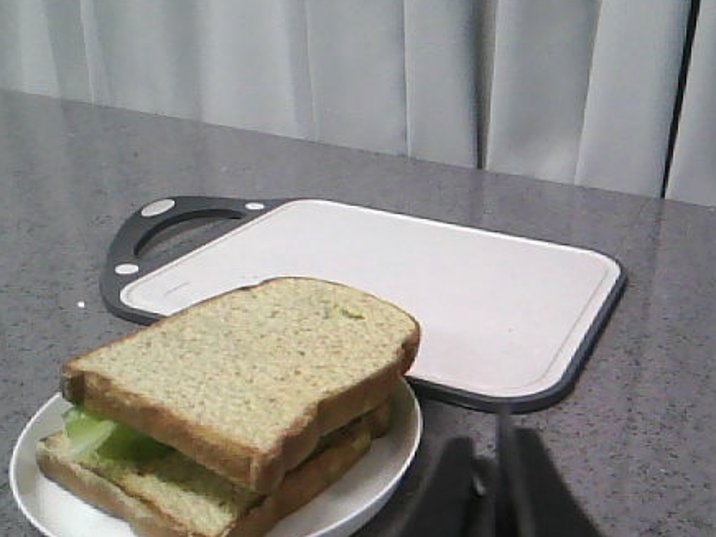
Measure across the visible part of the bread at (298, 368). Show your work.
Physical size ≈ 13.9 cm
Edges: (151, 434), (413, 318)
Apparent size = √((413 − 151)² + (434 − 318)²) = 287 px
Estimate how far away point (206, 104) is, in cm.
96.5
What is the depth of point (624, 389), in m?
0.479
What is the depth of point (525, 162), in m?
0.855
